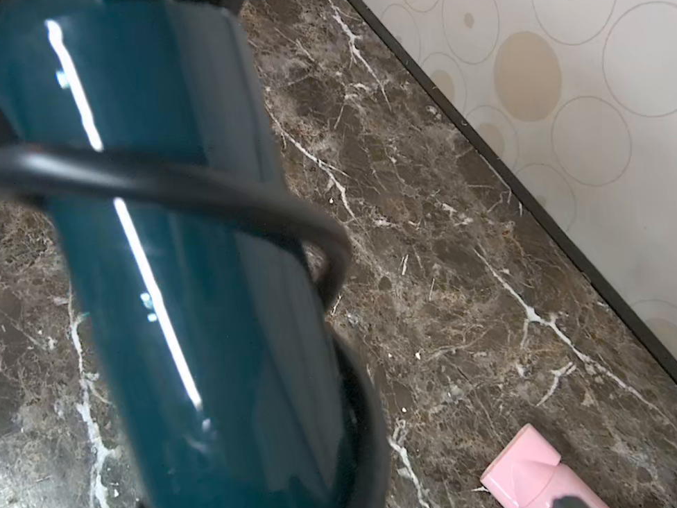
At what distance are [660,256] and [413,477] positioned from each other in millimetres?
371

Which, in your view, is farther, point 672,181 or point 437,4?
point 437,4

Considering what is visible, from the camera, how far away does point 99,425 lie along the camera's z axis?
0.453 meters

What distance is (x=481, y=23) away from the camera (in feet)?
1.967

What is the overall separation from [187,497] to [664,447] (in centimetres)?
58.0

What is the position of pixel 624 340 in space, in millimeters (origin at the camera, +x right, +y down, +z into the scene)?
(343, 96, 527)

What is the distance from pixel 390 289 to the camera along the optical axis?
53.5 cm

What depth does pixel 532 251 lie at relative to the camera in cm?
57.3

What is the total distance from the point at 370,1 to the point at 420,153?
11.95 inches

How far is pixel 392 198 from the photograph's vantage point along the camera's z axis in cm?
59.2

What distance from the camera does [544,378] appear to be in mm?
501

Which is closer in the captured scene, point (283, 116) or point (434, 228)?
point (434, 228)

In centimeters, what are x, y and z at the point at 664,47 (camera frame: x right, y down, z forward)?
(31.3, -18.5, 42.3)

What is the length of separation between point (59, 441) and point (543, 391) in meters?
0.481

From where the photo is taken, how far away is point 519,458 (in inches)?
16.49

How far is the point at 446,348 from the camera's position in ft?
1.671

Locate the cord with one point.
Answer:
(177, 183)

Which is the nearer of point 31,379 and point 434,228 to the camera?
point 31,379
